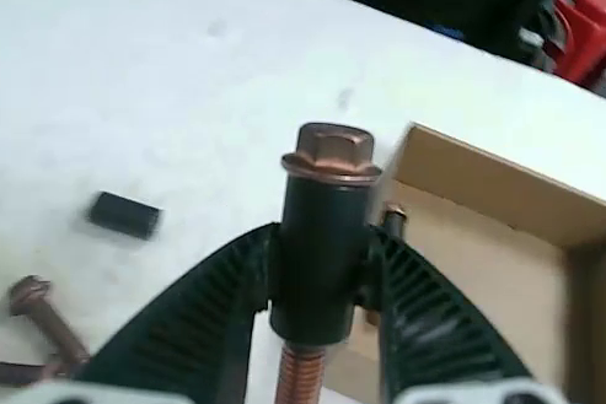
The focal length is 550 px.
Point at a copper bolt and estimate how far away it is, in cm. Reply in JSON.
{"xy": [28, 301], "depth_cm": 24.5}
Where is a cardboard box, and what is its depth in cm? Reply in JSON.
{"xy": [548, 258], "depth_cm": 35.1}
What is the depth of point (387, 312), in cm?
9.8
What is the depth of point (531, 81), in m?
0.47
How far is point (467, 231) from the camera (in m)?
0.35
